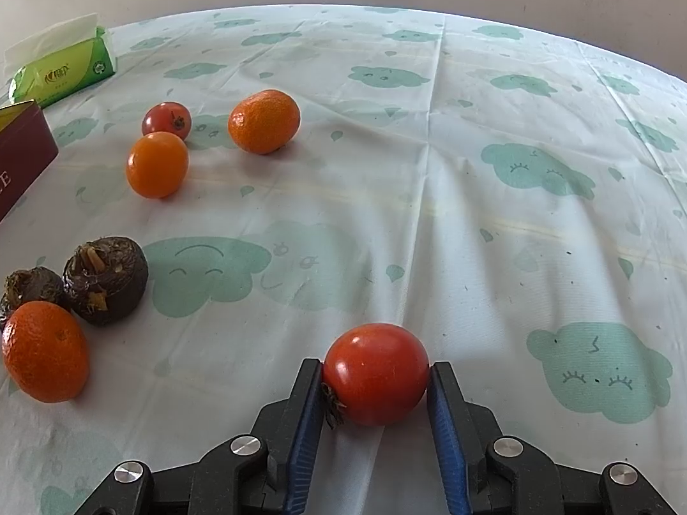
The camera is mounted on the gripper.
Question: Which word wrongly describes where the red tomato near 377,366 is relative to the green tissue pack, left or right?
1. left
2. right
Answer: 1

Question: If the arm must grab whichever item is horizontally nearer the right edge of the image, which does it take, the red tomato near 377,366 or the green tissue pack?
1. the green tissue pack
2. the red tomato
Answer: 2

Question: If objects were handed over in order from the top of the image to the bottom, which of the green tissue pack or the red tomato near 377,366 would be handed over last?
1. the green tissue pack
2. the red tomato
Answer: 2

Question: If the arm drove the camera straight at either of the green tissue pack or the red tomato near 377,366 at the same speed, which would leave less time to stop before impact?
1. the red tomato
2. the green tissue pack
Answer: 1

